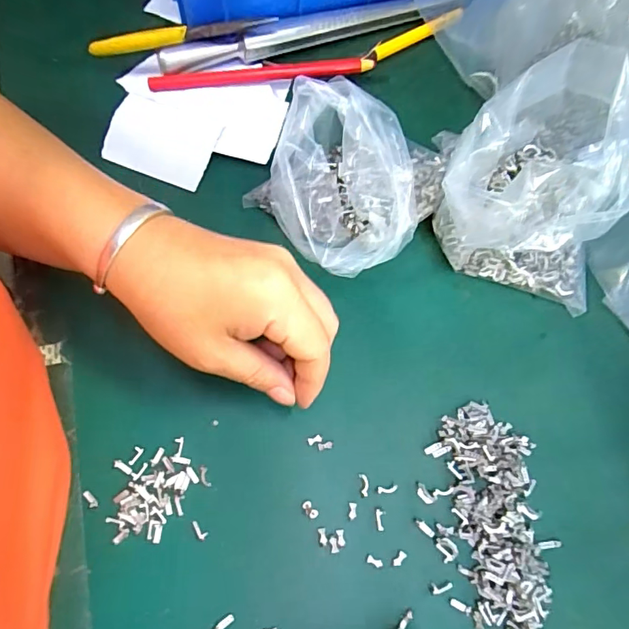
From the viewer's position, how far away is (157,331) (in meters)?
0.217

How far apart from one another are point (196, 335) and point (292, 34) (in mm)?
251

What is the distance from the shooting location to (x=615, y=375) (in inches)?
11.94

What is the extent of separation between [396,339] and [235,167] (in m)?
0.156

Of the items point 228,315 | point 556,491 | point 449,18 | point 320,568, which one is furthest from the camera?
point 449,18

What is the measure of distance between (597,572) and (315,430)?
0.537 feet

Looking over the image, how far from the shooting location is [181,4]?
32.8 centimetres

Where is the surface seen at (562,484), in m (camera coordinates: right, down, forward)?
(0.136, 0.095, 0.278)

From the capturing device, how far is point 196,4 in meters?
0.330

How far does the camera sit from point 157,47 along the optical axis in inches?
12.78

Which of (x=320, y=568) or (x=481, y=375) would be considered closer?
(x=320, y=568)

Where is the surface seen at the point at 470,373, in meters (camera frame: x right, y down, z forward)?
(0.092, 0.036, 0.296)

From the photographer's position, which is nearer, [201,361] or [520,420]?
[201,361]

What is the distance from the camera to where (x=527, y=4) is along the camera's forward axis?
0.919 ft

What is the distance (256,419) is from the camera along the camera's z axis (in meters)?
0.272

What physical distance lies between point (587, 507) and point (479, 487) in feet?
0.201

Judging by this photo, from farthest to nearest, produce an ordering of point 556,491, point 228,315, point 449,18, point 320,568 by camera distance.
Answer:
1. point 449,18
2. point 556,491
3. point 320,568
4. point 228,315

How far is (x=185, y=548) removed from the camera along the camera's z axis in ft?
0.804

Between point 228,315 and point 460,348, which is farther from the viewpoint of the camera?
point 460,348

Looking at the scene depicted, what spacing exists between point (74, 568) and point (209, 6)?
367 mm

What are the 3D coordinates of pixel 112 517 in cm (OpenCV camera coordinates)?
(-10.9, 10.9, 24.5)

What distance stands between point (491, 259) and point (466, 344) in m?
0.054

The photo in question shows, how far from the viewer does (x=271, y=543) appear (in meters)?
0.251
